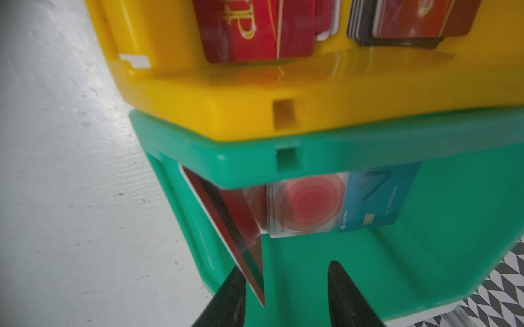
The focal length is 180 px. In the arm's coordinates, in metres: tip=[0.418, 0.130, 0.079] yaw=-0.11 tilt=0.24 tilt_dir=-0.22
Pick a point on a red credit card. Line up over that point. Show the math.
Red credit card: pixel (404, 18)
Spot straight below the gripper: (256, 210)
Gap right in the image ~ 0.074 m
Gap up in the image ~ 0.108 m
Image right, in the arm's axes = (cos(yaw), sin(yaw)) = (cos(-0.11), sin(-0.11)) = (0.994, -0.110)
Image up, in the arm's axes = (-sin(yaw), cos(yaw)) = (0.110, 0.994)
Move = gap right * image right + gap up * image up = 0.074 * (0.994, -0.110) + 0.108 * (0.110, 0.994) = (0.085, 0.099) m
Target = tip + move = (0.418, 0.130) + (0.085, 0.099) = (0.503, 0.229) m
Length of the move = sqrt(0.085**2 + 0.099**2) = 0.130 m
Already lined up (within 0.02 m)? 0.130 >= 0.02, so no
